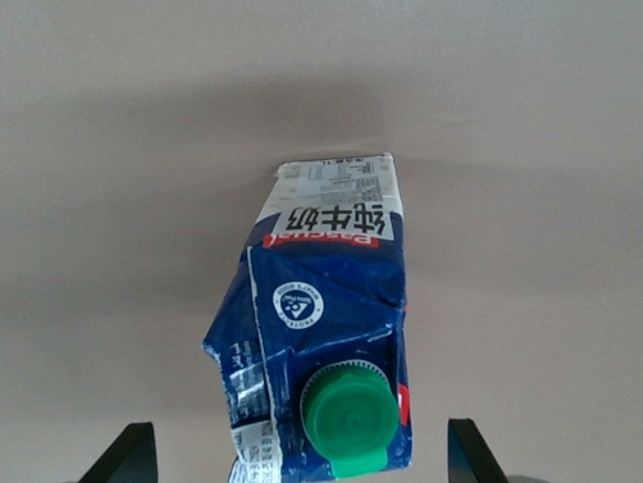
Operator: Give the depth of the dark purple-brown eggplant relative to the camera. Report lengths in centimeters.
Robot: Dark purple-brown eggplant not visible.
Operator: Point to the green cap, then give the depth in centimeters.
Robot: (349, 420), 15.7 cm
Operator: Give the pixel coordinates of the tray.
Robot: Not in frame.
